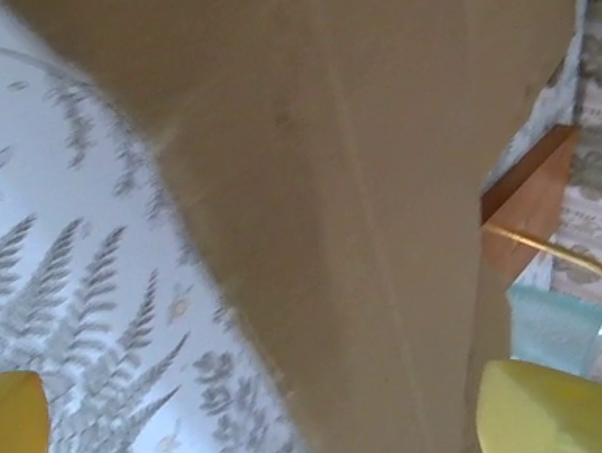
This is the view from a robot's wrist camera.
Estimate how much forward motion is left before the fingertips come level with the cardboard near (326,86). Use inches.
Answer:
7.1 inches
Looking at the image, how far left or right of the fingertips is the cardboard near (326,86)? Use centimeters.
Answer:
right: 3.0 centimeters
